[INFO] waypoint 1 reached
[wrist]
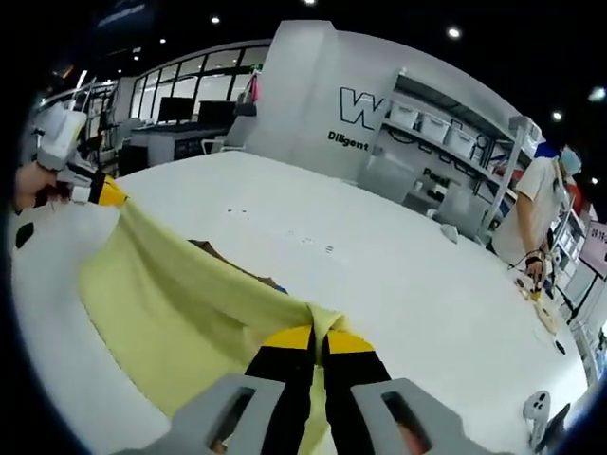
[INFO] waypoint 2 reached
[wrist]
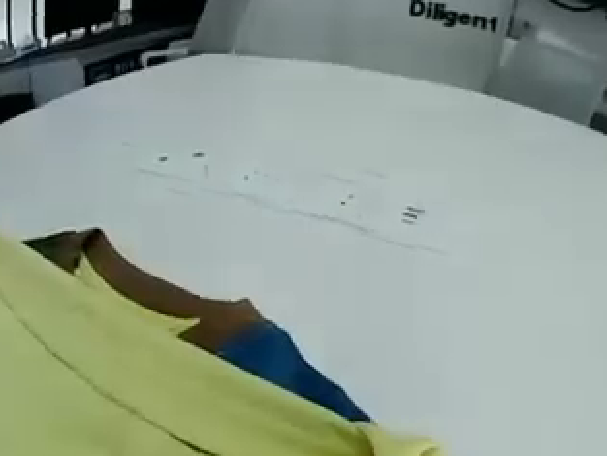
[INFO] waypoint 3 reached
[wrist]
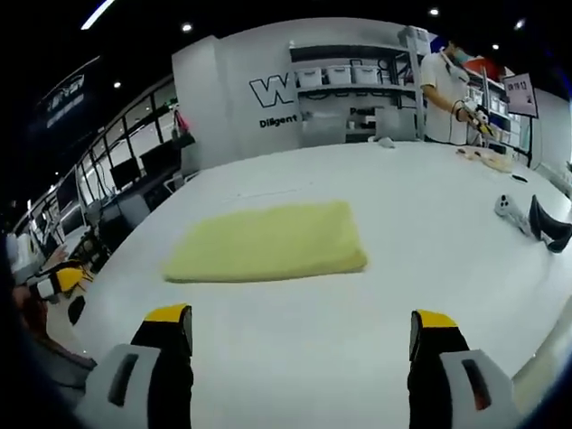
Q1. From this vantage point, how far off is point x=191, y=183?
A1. 0.94 m

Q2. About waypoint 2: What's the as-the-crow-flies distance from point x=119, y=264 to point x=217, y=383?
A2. 0.11 m

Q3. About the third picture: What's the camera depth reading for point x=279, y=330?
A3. 0.19 m

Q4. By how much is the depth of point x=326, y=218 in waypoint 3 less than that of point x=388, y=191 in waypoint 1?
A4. 1.25 m

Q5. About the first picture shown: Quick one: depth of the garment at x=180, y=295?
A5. 0.15 m

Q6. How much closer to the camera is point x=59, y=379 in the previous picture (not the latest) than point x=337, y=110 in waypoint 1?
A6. 1.97 m

